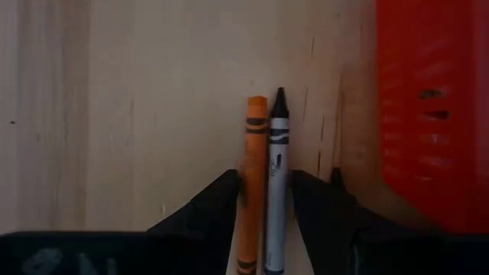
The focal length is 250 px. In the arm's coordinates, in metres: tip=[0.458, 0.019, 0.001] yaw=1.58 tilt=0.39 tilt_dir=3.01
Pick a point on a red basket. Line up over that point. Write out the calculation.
Red basket: pixel (432, 107)
Where the gripper would land: (269, 182)
Offset right in the picture ≈ 0.046 m
Offset up in the picture ≈ 0.028 m
Picture right, in the arm's axes = (cos(yaw), sin(yaw)) = (cos(1.58), sin(1.58)) = (-0.009, 1.000)
Picture up, in the arm's axes = (-sin(yaw), cos(yaw)) = (-1.000, -0.009)
Move = offset right * picture right + offset up * picture up = 0.046 * (-0.009, 1.000) + 0.028 * (-1.000, -0.009) = (-0.028, 0.046) m
Goal = tip + move = (0.458, 0.019) + (-0.028, 0.046) = (0.430, 0.065) m
Distance to move = sqrt((-0.028)^2 + 0.046^2) = 0.054 m
Lined up to begin with (within 0.02 m)? 0.054 >= 0.02, so no
